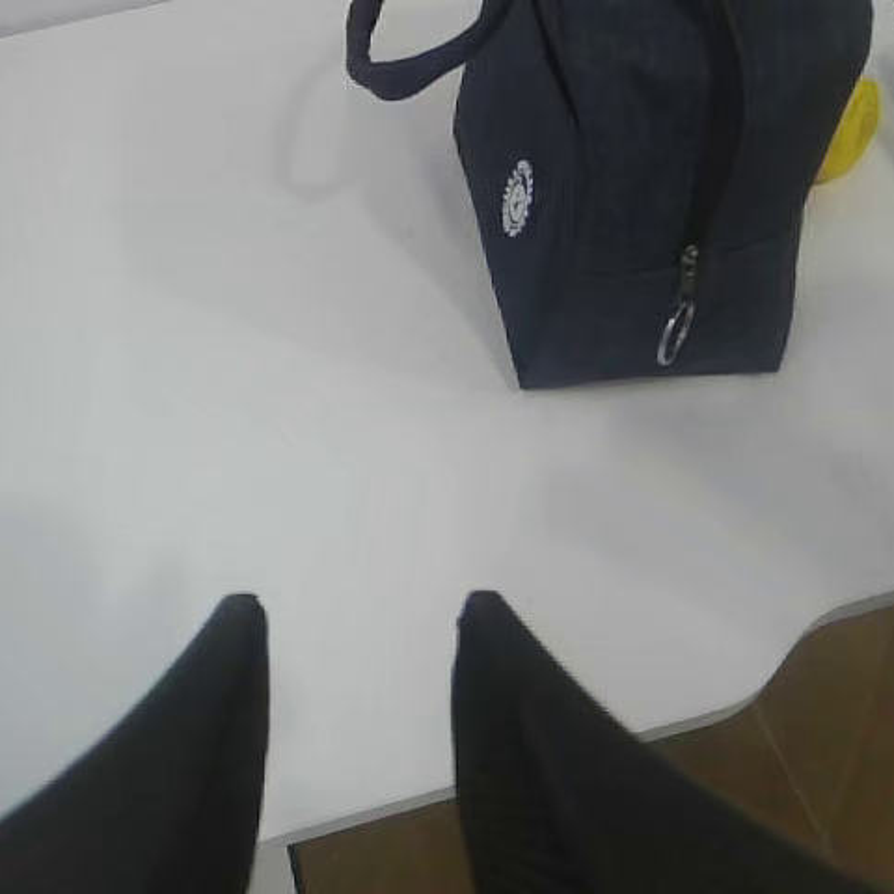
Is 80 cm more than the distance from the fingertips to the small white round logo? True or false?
True.
